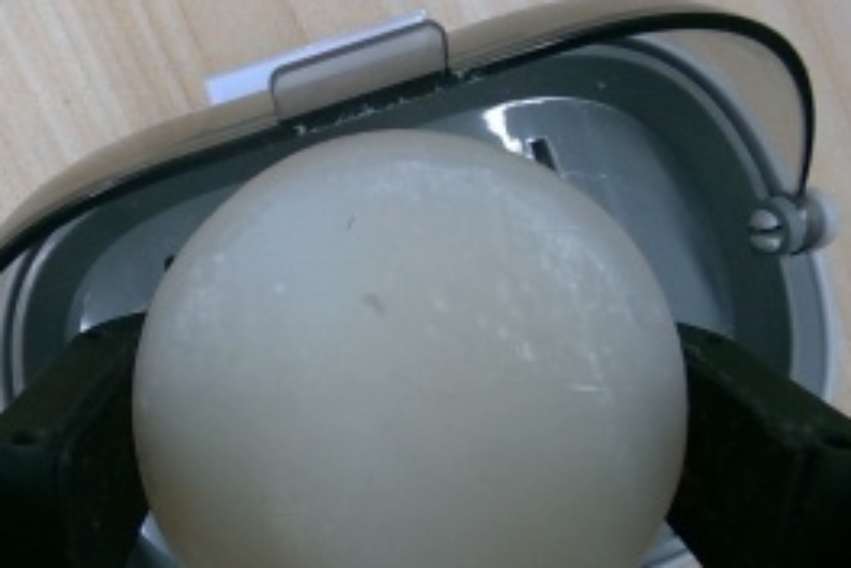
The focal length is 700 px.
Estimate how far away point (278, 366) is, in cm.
7.5
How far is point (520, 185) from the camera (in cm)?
7.5
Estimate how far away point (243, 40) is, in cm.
14.4
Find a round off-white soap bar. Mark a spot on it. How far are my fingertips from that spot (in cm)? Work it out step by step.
Where the fingertips would meet: at (389, 356), depth ≈ 11.2 cm
Round off-white soap bar: at (414, 388), depth ≈ 7.3 cm
Ahead = object depth - fingertip depth = 7.3 - 11.2 = -3.9 cm
Right of the fingertips ≈ 0.0 cm
Down from the fingertips ≈ 0.1 cm
Straight-line distance = √(ahead² + right² + down²) = √((-3.9)² + 0.0² + 0.1²) = 3.9 cm
